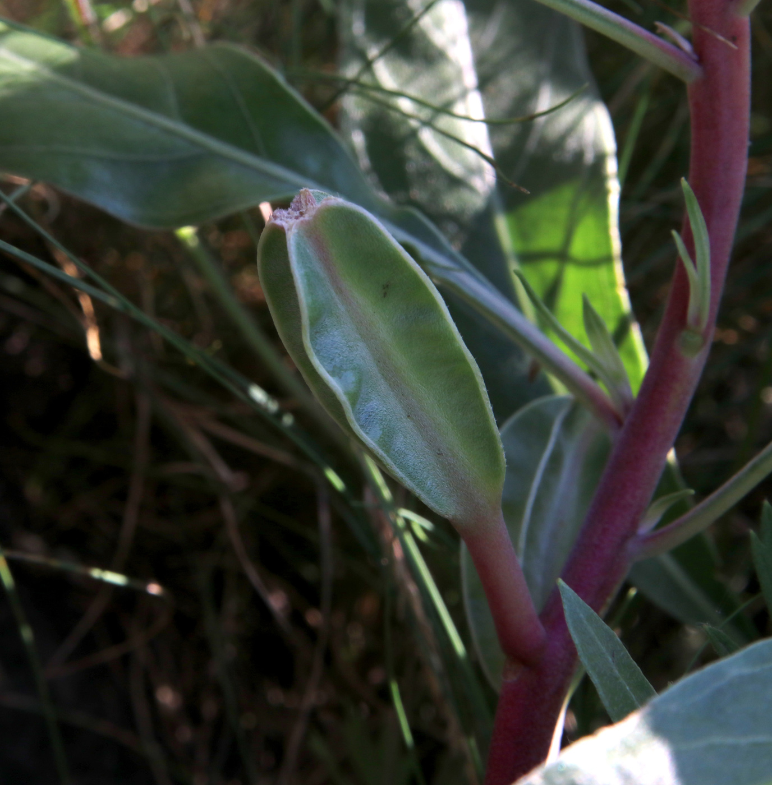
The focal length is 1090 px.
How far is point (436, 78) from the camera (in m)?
0.205
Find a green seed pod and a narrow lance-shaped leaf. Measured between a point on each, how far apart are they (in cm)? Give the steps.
Green seed pod: pixel (382, 352), depth: about 11.6 cm
Narrow lance-shaped leaf: pixel (538, 506), depth: about 15.7 cm
Difference in the image plane: about 3.0 cm
Depth difference = 15.7 - 11.6 = 4.1 cm
Straight-line distance = sqrt(difference in the image plane^2 + depth difference^2) = sqrt(3.0^2 + 4.1^2) = 5.1 cm
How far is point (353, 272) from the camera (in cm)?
11.2
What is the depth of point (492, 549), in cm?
12.7
